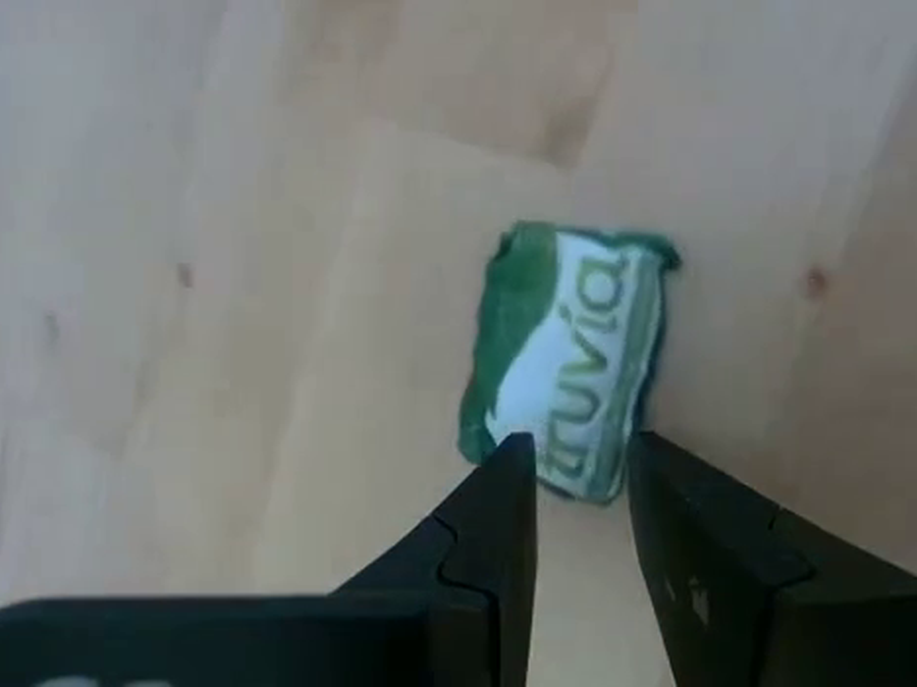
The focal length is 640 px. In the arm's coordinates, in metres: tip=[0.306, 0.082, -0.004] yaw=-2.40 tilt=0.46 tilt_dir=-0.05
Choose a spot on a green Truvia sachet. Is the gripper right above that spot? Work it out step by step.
Green Truvia sachet: pixel (572, 313)
Spot straight below the gripper: (576, 451)
Error right in the picture: about 0.000 m
Error up in the picture: about 0.023 m
Picture right, in the arm's axes = (cos(yaw), sin(yaw)) = (cos(-2.40), sin(-2.40)) = (-0.737, -0.675)
Picture up, in the arm's axes = (-sin(yaw), cos(yaw)) = (0.675, -0.737)
Move = error right * picture right + error up * picture up = 0.000 * (-0.737, -0.675) + 0.023 * (0.675, -0.737) = (0.016, -0.017) m
Target = tip + move = (0.306, 0.082) + (0.016, -0.017) = (0.322, 0.065) m
Distance to move = sqrt(0.016^2 + (-0.017)^2) = 0.023 m
Lined up (within 0.02 m)? 0.023 >= 0.02, so no
